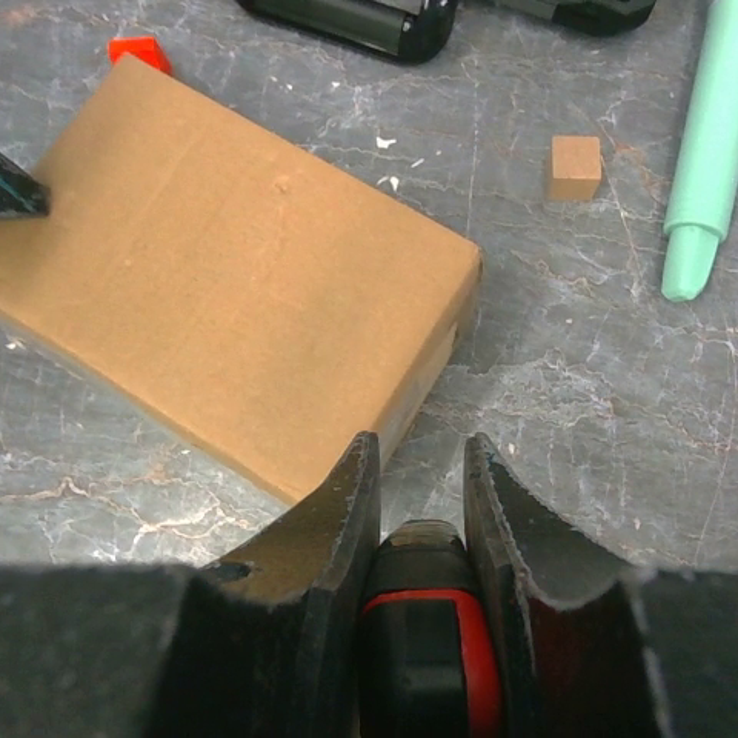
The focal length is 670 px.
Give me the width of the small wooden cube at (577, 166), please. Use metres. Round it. That'd be about 0.03 metres.
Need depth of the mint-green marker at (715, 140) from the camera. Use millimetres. Maybe 341 millimetres.
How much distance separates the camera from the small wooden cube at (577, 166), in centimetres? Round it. Roughly 34 centimetres from the viewpoint.
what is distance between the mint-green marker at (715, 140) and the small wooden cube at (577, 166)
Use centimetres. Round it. Best guess: 7 centimetres.
